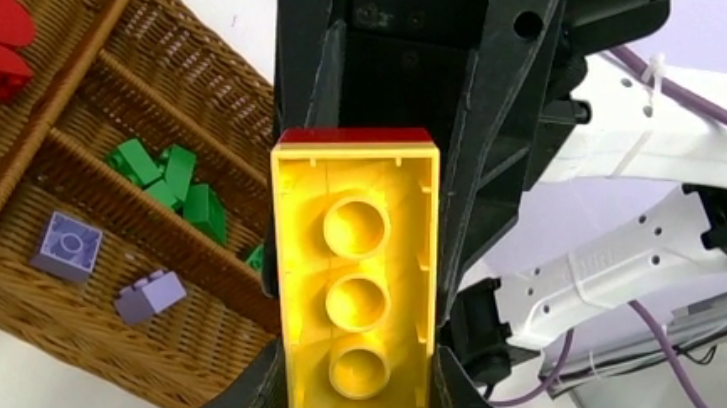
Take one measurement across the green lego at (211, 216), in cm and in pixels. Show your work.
Physical size ≈ 4.3 cm
Edge pixels: (188, 193), (226, 231)
Size in the image = √((226 − 188)² + (231 − 193)²) = 54 px
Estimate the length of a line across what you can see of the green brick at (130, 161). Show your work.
Physical size ≈ 3.3 cm
Edge pixels: (119, 145), (148, 185)
Size in the image = √((148 − 119)² + (185 − 145)²) = 49 px
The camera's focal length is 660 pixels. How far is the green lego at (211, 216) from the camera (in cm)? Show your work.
Depth = focal length × physical size ÷ size in the image = 660 × 4.3 ÷ 54 = 52.6 cm
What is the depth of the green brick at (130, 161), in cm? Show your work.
Depth = focal length × physical size ÷ size in the image = 660 × 3.3 ÷ 49 = 44.4 cm
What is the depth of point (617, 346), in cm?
92.4
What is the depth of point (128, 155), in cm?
45.1
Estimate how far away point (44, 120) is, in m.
0.38
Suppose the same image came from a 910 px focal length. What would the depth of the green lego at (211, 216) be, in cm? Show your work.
Depth = focal length × physical size ÷ size in the image = 910 × 4.3 ÷ 54 = 72.5 cm
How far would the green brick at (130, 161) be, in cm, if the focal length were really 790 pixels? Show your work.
Depth = focal length × physical size ÷ size in the image = 790 × 3.3 ÷ 49 = 53.2 cm
